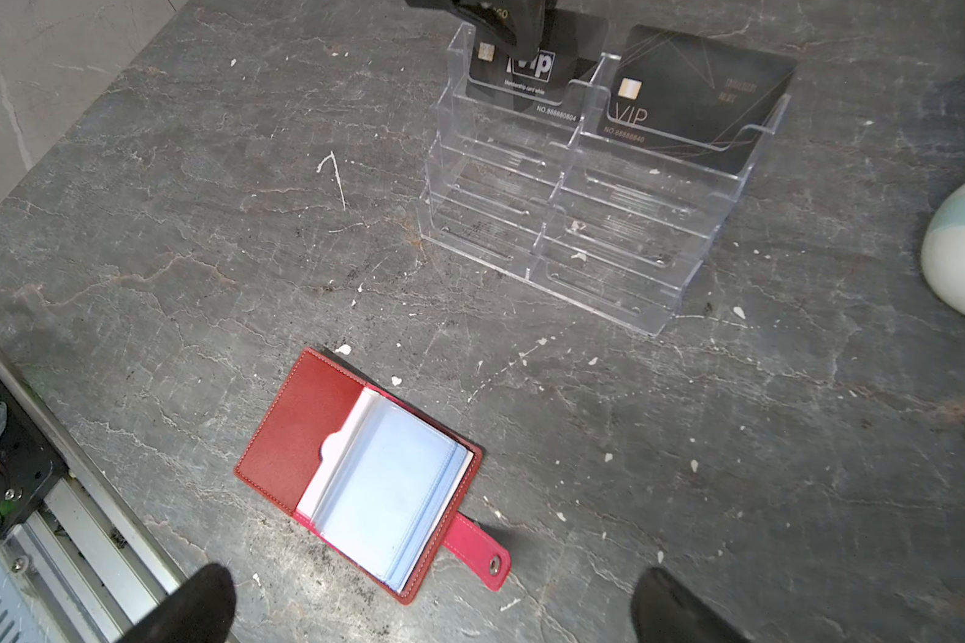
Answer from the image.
Tell me the horizontal and vertical moves to align the end effector with the black Vip card located at (695, 87). I need it in cm.
right 15.0 cm / up 10.6 cm
how far sideways is the red card holder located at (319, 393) from the tool tip
I need it in cm.
left 8.5 cm
Determine if the end effector, advanced 51 cm along its pointing direction, would still be short of the black Vip card located at (695, 87). Write 1 for yes and 0 for no.
0
